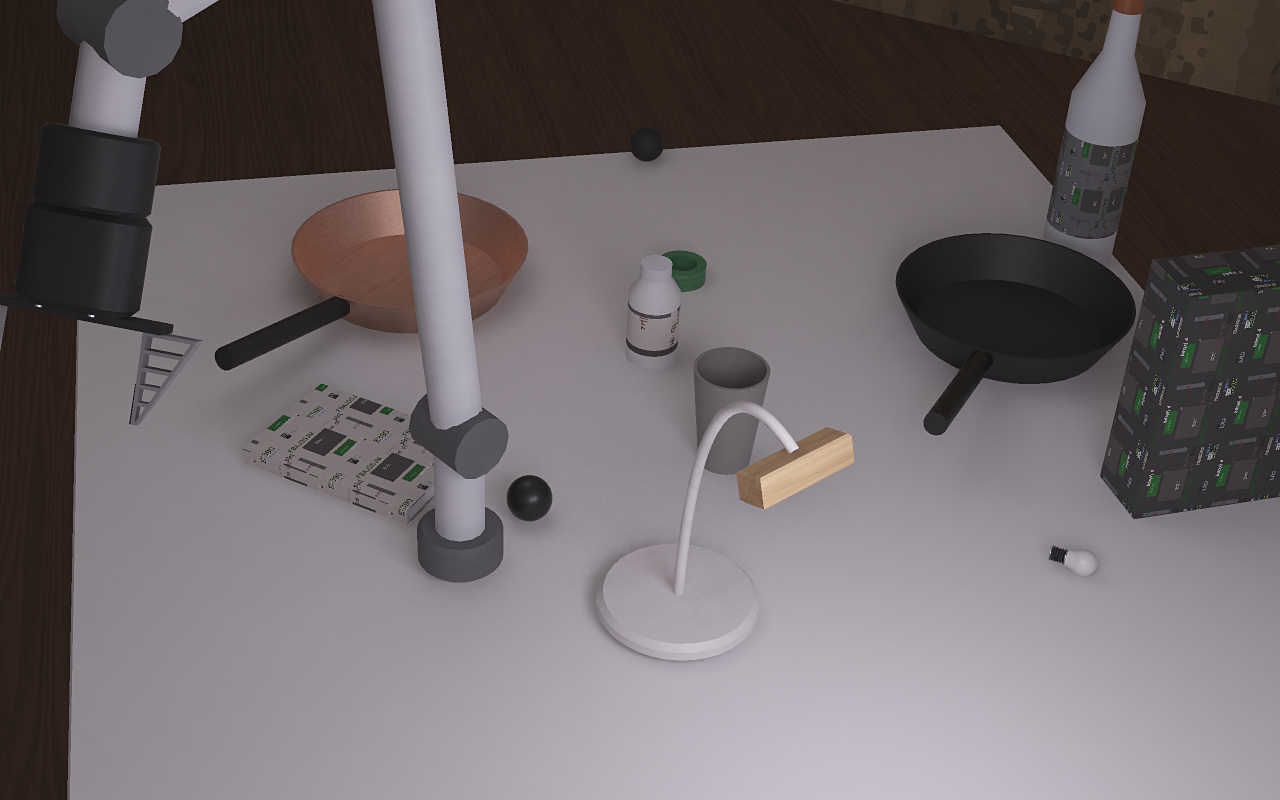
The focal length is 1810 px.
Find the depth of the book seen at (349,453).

1.60 m

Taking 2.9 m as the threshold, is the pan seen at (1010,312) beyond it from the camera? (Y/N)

N

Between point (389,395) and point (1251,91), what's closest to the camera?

Point (389,395)

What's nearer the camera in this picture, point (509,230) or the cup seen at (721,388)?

The cup seen at (721,388)

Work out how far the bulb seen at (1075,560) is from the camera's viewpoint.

1.52 m

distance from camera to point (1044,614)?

1.49 m

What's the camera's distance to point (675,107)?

3.85 m

